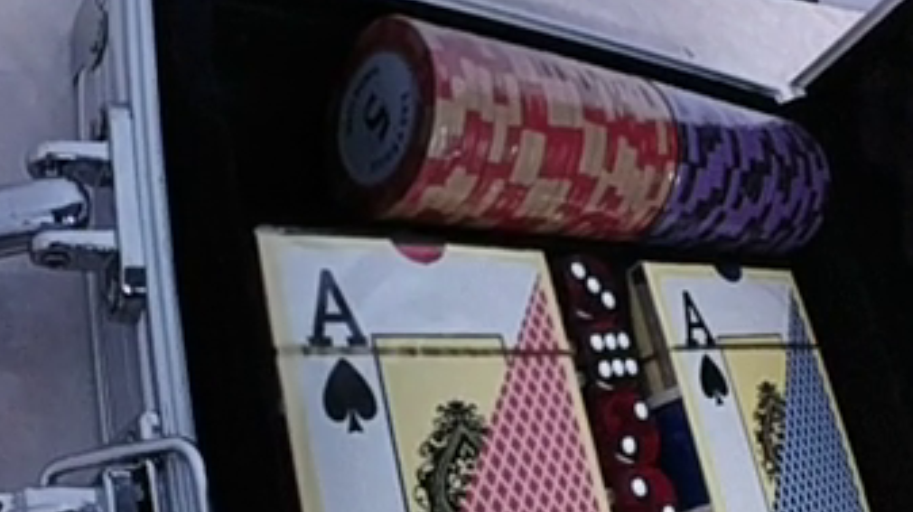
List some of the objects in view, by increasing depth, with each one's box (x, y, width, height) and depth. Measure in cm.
1. red dice: [572, 320, 67, 70], 19.3 cm
2. red dice: [558, 255, 68, 73], 20.0 cm

